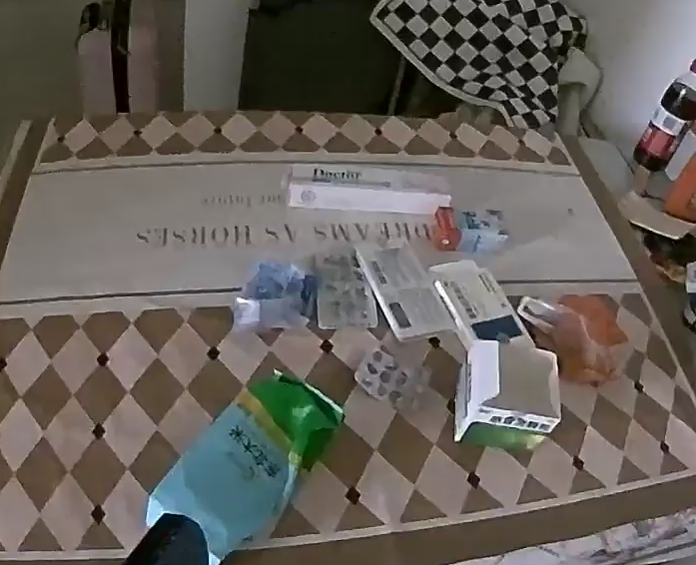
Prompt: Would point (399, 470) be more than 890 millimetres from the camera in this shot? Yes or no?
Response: No

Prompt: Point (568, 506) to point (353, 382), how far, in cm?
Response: That's roughly 25.4 centimetres.

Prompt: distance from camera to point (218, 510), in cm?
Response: Roughly 48.2 centimetres from the viewpoint.

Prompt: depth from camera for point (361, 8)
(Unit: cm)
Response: About 133.8 centimetres from the camera.

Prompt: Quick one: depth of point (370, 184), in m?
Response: Around 0.795 metres.

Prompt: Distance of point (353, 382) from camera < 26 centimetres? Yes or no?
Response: No

